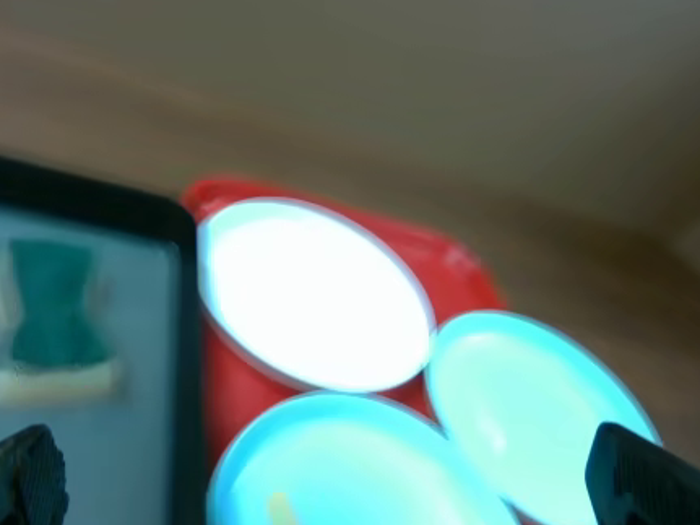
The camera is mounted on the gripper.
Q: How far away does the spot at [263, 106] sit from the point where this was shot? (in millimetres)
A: 624 mm.
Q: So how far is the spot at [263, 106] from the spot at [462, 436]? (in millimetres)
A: 440 mm.
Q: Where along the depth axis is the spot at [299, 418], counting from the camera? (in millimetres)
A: 297 mm.
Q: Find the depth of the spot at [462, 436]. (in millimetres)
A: 360 mm.
